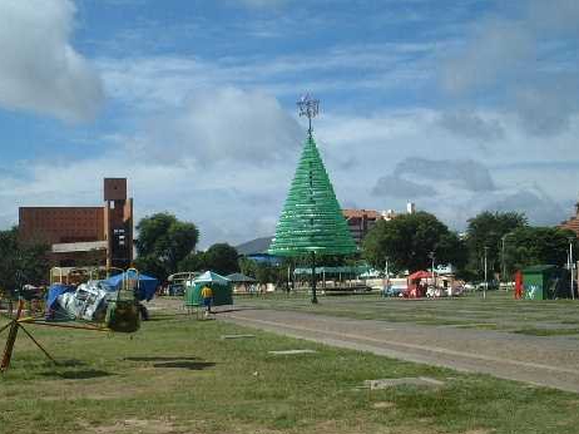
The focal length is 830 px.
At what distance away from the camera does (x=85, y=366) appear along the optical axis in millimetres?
18298

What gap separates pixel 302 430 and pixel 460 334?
15944 millimetres

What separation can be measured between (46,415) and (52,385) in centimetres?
363

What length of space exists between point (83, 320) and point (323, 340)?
7.51 meters

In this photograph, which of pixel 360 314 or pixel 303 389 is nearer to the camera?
pixel 303 389

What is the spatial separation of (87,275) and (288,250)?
158 feet

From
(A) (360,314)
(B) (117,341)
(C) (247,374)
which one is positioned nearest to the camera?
(C) (247,374)

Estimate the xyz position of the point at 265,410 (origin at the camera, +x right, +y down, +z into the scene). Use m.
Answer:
(-0.33, 2.64, 11.43)

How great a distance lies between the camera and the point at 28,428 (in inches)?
413

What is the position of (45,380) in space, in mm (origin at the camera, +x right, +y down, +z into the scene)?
(-4583, 3075, 15666)

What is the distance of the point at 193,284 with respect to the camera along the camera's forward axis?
5379 cm

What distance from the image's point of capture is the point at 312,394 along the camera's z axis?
12912 millimetres

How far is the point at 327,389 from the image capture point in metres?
13.4

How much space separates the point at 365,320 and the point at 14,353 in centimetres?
1666

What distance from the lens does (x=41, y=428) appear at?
10469 millimetres

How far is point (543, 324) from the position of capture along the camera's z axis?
94.5 ft

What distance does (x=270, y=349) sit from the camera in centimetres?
2145

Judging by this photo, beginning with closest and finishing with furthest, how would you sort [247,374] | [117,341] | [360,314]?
[247,374] < [117,341] < [360,314]

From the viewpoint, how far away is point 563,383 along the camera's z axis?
13469mm

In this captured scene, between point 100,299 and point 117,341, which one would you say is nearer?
point 100,299

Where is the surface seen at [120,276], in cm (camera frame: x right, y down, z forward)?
(-460, 162, 2270)

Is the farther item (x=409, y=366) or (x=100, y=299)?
(x=100, y=299)

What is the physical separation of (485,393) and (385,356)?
631 centimetres
